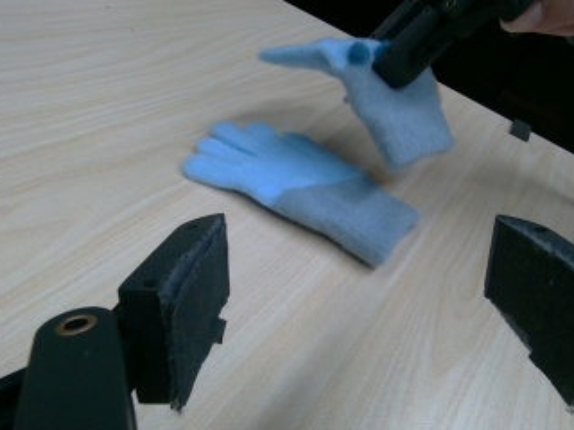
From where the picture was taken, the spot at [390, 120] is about 0.201 meters away.
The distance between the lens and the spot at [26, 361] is 0.137 meters.
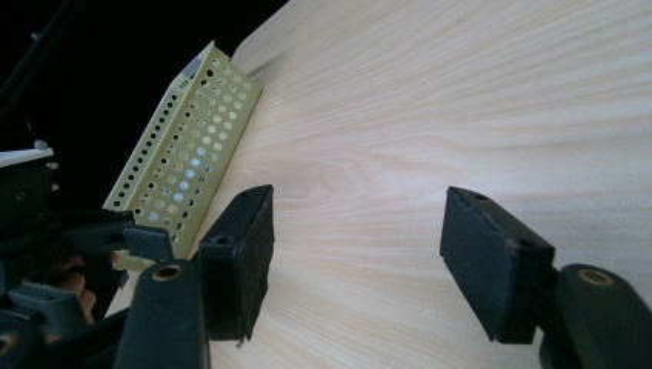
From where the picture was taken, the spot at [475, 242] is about 0.083 meters away.
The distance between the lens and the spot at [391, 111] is 0.223 meters.
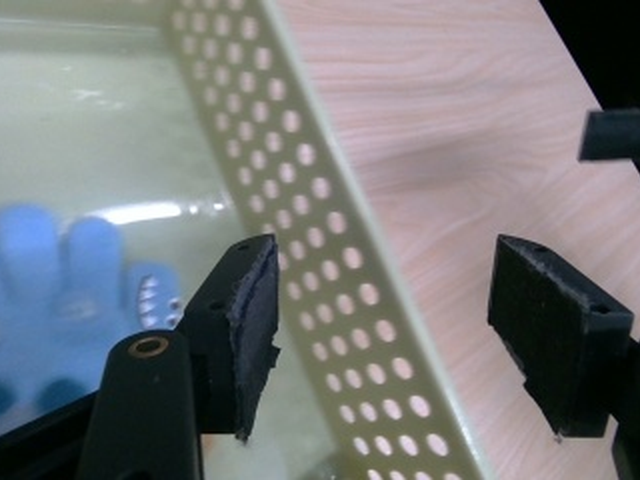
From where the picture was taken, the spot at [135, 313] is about 0.171 meters away.
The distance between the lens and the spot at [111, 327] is 0.164 meters.
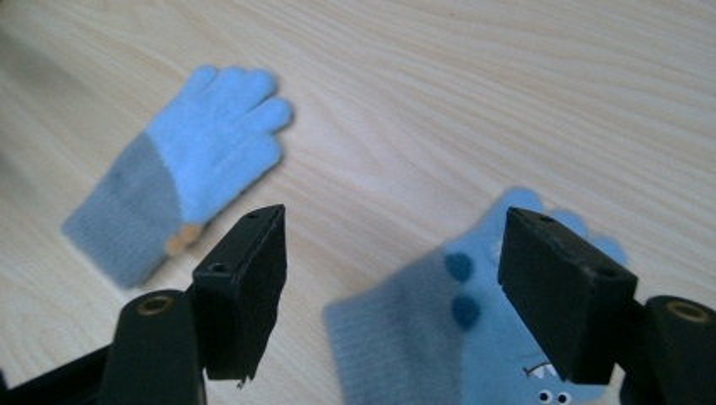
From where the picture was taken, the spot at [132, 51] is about 0.247 meters away.
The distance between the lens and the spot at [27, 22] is 0.270 meters.
